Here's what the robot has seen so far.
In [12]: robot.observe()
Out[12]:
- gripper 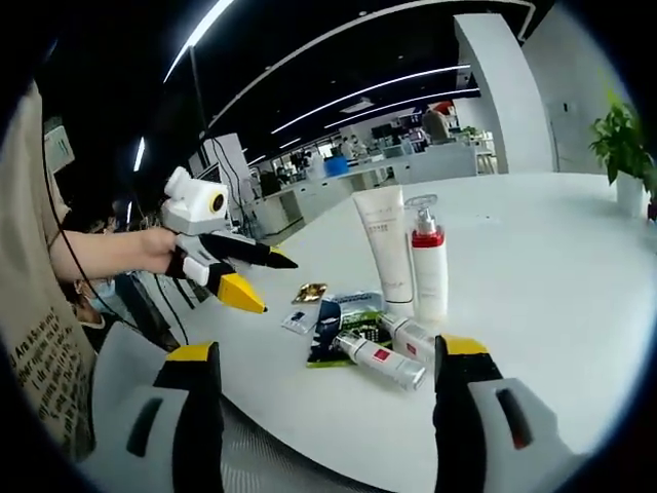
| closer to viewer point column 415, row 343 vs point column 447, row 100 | point column 415, row 343 |
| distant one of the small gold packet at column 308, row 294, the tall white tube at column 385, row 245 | small gold packet |
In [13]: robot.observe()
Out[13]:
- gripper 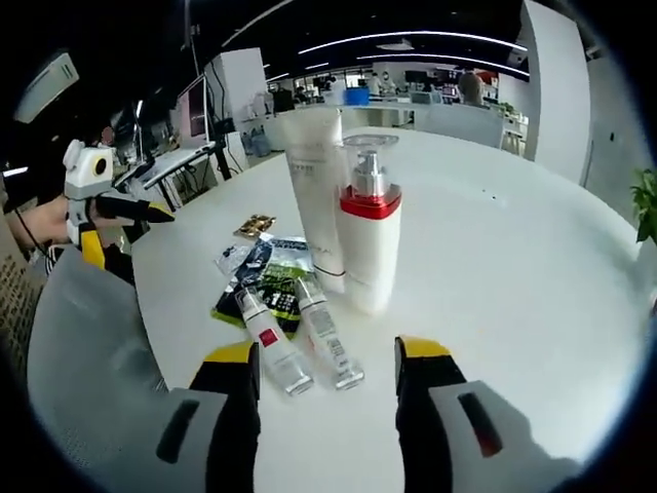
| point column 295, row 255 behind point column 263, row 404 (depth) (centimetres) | 14.7 |
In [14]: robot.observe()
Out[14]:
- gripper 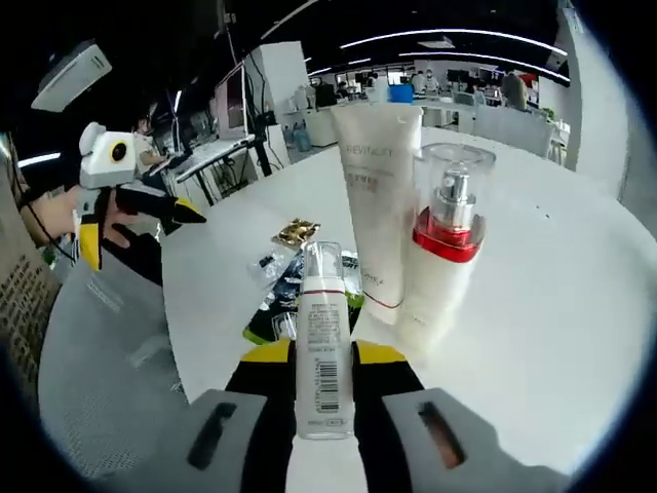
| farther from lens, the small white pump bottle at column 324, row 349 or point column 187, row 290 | point column 187, row 290 |
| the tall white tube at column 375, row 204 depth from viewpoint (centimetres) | 12.9 |
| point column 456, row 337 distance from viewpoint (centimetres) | 16.7 |
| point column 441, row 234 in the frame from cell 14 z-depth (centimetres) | 9.7 |
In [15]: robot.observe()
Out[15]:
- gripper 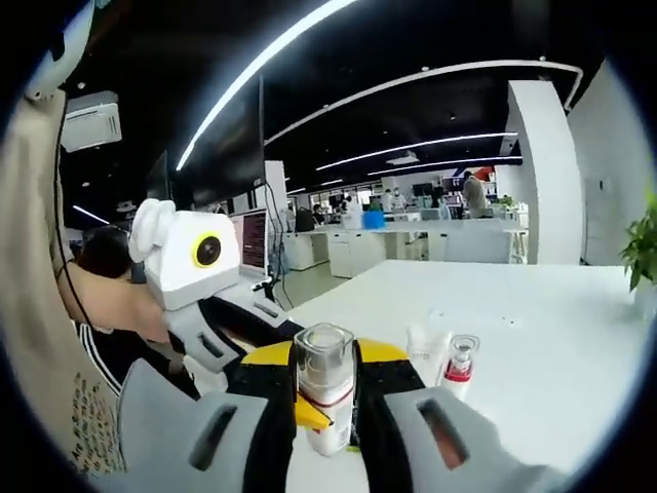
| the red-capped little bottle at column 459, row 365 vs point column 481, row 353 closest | red-capped little bottle at column 459, row 365 |
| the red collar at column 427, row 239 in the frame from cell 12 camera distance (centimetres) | 21.5 |
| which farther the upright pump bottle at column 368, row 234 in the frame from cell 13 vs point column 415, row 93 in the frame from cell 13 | point column 415, row 93 in the frame from cell 13 |
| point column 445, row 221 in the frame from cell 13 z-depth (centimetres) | 31.4 |
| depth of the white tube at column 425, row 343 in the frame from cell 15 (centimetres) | 22.9 |
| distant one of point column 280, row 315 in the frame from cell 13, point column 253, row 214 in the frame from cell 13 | point column 253, row 214 in the frame from cell 13 |
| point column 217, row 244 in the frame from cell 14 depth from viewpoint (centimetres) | 38.4 |
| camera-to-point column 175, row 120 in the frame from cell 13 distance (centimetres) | 315.3 |
